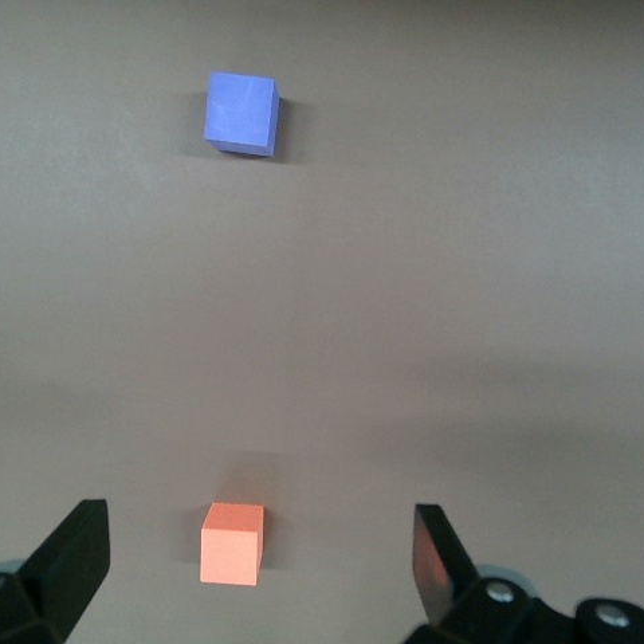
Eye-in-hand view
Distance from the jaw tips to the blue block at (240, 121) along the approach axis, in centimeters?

Around 34.0 centimeters forward.

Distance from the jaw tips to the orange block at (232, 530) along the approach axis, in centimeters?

Around 36.3 centimeters forward.

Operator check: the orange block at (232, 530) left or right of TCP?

Left, I think.

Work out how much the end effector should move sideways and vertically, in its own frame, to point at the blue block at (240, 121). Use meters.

Move the gripper 0.040 meters to the left and 0.209 meters up.

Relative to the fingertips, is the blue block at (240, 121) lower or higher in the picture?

The blue block at (240, 121) is higher in the picture.

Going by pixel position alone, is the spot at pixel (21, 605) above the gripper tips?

No.

